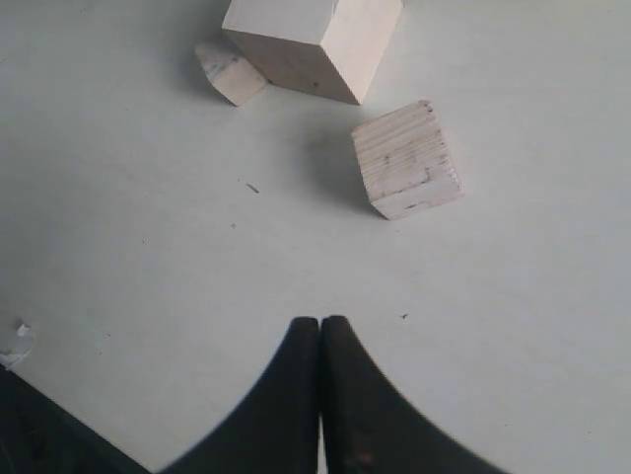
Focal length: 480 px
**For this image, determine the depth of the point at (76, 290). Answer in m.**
0.428m.

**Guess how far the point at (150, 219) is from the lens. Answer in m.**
0.415m.

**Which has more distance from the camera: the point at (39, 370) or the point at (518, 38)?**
The point at (39, 370).

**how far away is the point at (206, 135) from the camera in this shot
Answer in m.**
0.414m.

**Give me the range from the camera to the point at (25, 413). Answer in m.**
0.414m.

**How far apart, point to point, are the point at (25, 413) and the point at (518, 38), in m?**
0.482m.

